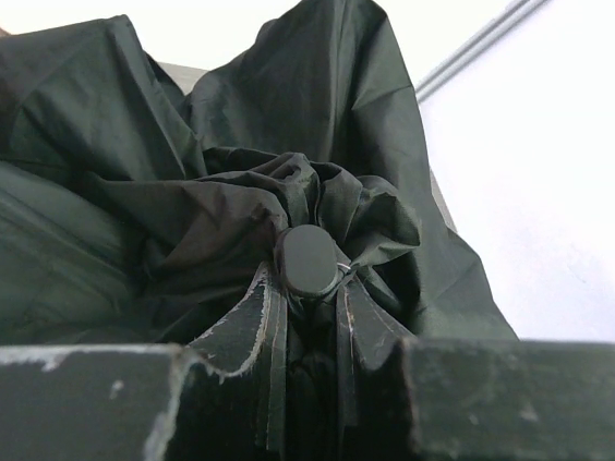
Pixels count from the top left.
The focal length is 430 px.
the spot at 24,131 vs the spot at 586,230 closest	The spot at 24,131.
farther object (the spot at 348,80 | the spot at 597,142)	The spot at 597,142.
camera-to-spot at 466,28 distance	73.6 cm.
